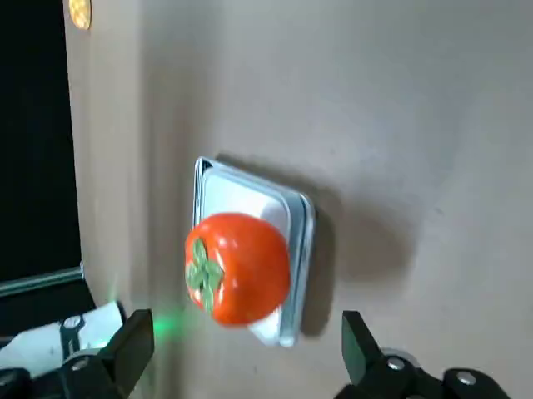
The depth of the tomato is 207 millimeters.
The in-plane displacement between the gripper axis and the tomato amounts to 11 millimeters left and 8 millimeters up.
